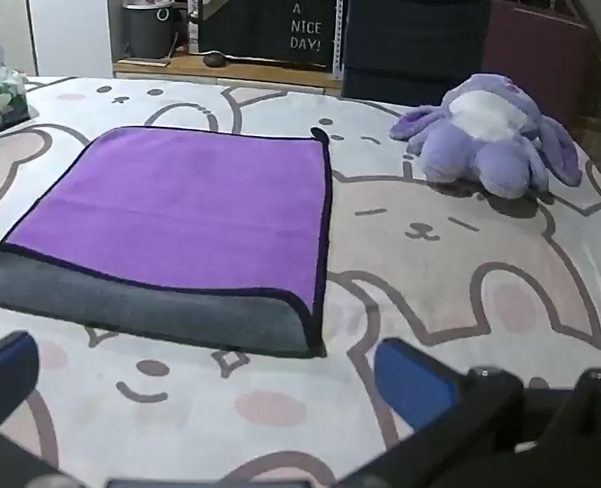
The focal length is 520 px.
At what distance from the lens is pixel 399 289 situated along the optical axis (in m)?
0.453

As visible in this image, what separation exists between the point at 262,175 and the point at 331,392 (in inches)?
11.24

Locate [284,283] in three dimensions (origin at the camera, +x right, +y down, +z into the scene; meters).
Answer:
(-0.013, 0.033, 0.440)

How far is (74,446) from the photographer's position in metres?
0.298

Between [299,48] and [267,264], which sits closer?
[267,264]

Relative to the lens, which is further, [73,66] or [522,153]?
[73,66]

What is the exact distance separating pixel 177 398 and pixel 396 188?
0.353 metres

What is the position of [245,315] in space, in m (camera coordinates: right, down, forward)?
(-0.041, 0.054, 0.386)

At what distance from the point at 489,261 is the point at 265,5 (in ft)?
6.489

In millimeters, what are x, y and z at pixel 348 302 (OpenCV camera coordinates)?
(40, 49, 436)

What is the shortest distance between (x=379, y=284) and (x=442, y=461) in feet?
1.285

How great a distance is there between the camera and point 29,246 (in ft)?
1.436

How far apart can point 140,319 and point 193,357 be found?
5.0 cm

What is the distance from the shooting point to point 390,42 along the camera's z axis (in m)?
1.285

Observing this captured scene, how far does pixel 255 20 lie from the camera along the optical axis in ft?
7.150

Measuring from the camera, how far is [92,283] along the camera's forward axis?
39.3 cm

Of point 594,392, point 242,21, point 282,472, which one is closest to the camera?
point 594,392

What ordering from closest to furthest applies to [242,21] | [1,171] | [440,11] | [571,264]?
[571,264]
[1,171]
[440,11]
[242,21]

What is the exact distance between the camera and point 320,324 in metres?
0.408

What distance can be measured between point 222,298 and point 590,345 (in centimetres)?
32.9

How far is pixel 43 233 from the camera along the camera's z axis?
0.455m

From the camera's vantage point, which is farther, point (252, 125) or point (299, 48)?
point (299, 48)

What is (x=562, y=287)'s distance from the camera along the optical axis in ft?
1.545
